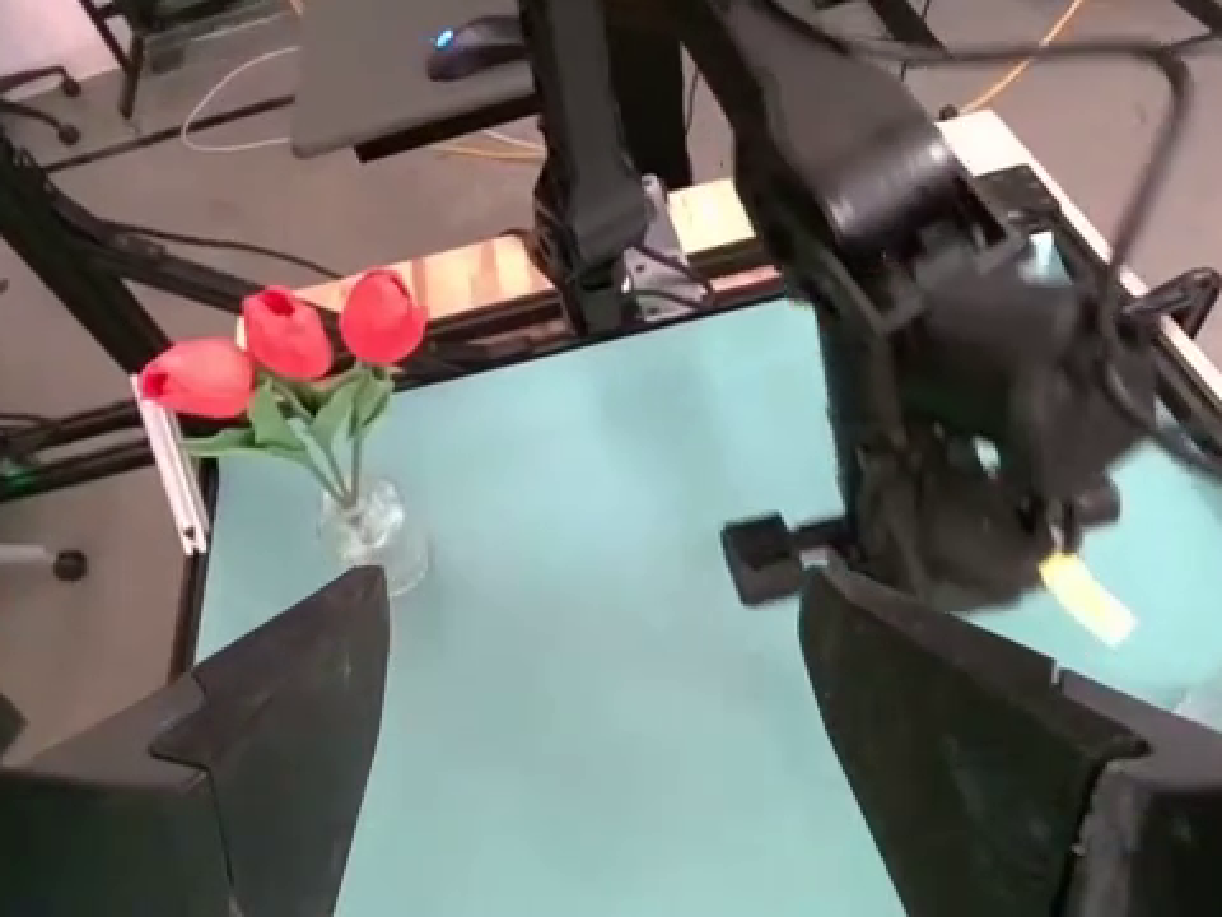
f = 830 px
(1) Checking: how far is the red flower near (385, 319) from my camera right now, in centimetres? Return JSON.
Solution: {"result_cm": 33.6}
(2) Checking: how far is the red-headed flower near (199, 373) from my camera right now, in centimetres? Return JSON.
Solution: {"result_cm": 33.4}
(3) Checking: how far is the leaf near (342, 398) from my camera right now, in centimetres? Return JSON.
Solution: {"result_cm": 39.6}
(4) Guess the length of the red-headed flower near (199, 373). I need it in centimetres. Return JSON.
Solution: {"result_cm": 4.3}
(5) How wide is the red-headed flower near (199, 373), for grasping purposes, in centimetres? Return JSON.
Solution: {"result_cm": 3.0}
